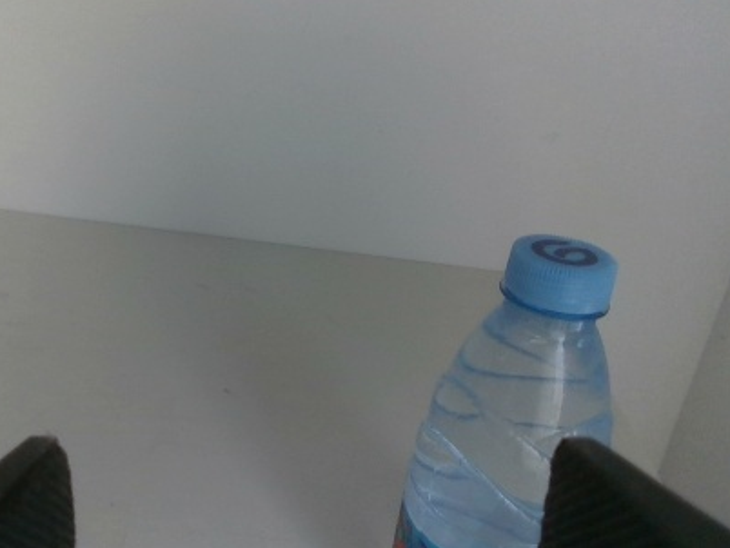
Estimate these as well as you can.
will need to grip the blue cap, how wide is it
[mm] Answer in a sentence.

Edge to edge, the blue cap spans 30 mm.

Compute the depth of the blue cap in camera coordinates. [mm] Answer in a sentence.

The range from the camera to the blue cap is 234 mm.

